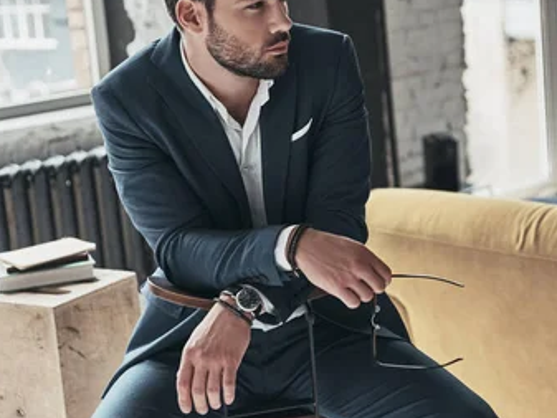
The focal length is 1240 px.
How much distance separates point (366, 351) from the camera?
222cm

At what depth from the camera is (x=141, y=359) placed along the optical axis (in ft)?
7.34

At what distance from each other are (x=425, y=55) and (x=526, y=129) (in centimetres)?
121

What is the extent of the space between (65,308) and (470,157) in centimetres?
368

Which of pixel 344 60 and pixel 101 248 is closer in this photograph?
pixel 344 60

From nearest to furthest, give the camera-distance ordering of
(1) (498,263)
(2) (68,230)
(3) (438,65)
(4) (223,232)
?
1. (4) (223,232)
2. (1) (498,263)
3. (2) (68,230)
4. (3) (438,65)

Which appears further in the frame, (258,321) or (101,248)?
(101,248)

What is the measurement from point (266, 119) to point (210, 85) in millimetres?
128

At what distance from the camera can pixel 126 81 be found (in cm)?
226

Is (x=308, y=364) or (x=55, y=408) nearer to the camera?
(x=308, y=364)

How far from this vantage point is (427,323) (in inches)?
121

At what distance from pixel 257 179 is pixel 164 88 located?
23 cm

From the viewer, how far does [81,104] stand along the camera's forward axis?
4898mm

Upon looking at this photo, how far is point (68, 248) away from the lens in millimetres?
3072

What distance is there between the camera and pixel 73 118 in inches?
183

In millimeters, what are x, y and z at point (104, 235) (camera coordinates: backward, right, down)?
(-4490, -621, 94)

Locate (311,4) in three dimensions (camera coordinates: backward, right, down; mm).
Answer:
(-4944, 132, -819)

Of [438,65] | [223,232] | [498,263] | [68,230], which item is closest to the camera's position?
[223,232]

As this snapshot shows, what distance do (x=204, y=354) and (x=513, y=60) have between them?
15.5 feet

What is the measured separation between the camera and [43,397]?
289cm

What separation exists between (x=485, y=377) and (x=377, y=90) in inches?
94.1

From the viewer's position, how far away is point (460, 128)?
5754 millimetres

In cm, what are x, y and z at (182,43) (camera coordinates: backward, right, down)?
(-229, -18, -30)
